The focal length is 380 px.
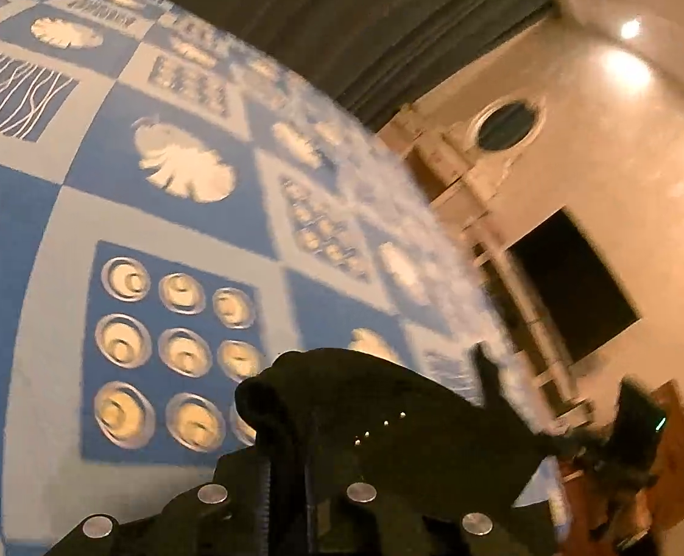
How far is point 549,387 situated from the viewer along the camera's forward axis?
1756 millimetres

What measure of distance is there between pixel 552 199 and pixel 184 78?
8.246ft

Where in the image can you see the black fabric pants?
[382, 419]

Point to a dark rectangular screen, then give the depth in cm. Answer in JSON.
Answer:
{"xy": [571, 291], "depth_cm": 186.9}

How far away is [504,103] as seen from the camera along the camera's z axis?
2789mm

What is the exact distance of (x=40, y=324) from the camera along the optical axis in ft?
0.499

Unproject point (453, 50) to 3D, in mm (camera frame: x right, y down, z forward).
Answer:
(1042, -2011, 2754)

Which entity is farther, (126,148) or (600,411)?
(600,411)

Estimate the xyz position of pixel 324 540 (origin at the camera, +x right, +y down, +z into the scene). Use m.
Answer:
(-0.002, 0.055, 0.065)

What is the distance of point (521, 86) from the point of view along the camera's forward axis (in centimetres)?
270.9

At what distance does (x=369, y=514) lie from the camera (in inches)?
2.78

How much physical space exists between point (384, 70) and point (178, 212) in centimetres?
305.8

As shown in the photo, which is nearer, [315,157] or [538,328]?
[315,157]

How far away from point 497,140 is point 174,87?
2.889 m

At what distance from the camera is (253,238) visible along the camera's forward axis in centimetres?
36.7

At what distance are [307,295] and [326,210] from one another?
0.760ft

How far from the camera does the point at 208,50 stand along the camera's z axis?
29.46 inches

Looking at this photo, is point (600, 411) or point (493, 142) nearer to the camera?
point (600, 411)

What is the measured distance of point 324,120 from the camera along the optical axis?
1.077 meters
